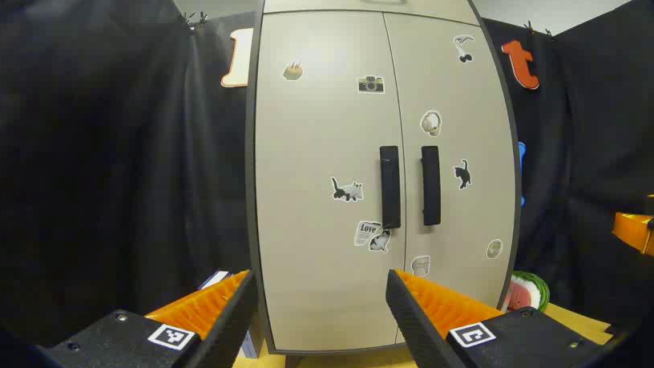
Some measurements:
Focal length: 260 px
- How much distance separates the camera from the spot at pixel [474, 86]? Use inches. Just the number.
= 16.0
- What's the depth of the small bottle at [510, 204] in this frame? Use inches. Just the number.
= No small bottle visible.
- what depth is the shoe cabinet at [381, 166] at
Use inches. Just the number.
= 14.8
